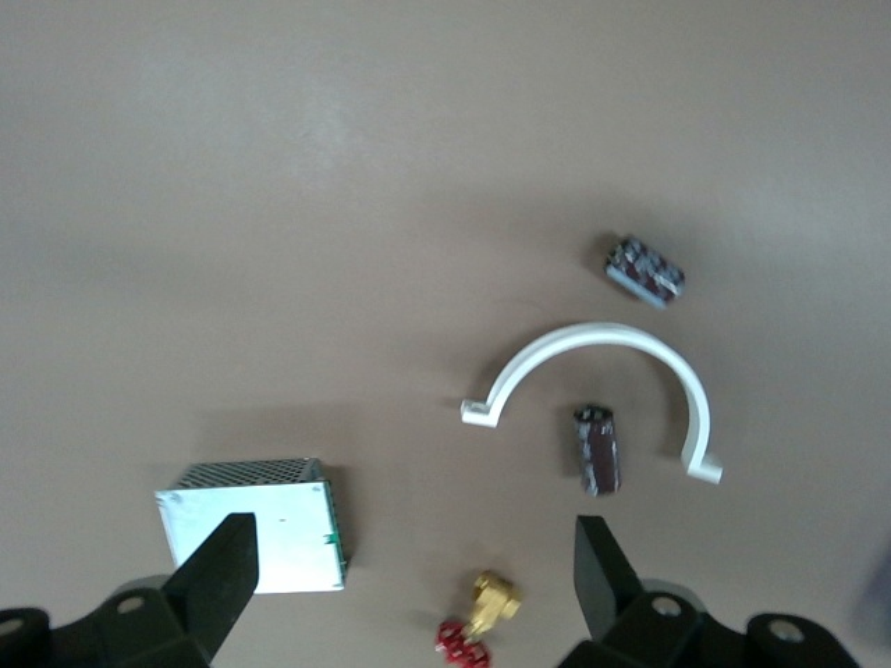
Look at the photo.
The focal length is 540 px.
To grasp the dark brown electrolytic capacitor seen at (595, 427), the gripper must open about 26 millimetres.
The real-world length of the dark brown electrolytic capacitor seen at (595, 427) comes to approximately 66 millimetres.
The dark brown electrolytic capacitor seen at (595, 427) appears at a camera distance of 390 millimetres.
